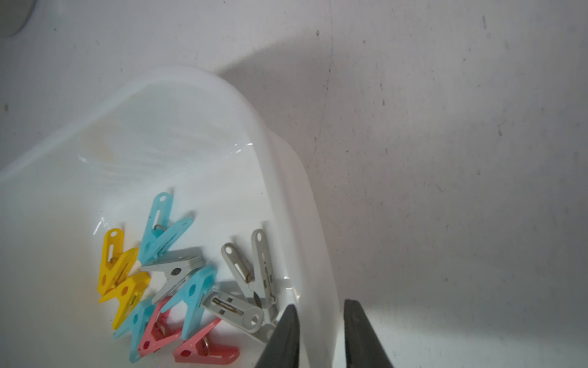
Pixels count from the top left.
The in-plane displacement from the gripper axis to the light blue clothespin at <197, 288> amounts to 8.0 centimetres left and 3.5 centimetres down.
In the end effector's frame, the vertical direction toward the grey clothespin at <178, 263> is down.
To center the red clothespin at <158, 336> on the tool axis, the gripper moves 11.4 centimetres left and 7.2 centimetres down.
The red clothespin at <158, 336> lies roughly 13.8 centimetres from the fingertips.
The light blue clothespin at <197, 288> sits 14.5 centimetres from the camera.
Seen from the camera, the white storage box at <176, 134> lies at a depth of 13.0 centimetres.
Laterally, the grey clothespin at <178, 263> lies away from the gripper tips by 9.7 centimetres left.
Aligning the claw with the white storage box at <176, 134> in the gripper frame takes 8.6 centimetres left and 5.9 centimetres up.
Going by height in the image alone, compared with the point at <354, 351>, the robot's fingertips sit higher.
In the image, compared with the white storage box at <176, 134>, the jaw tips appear lower.
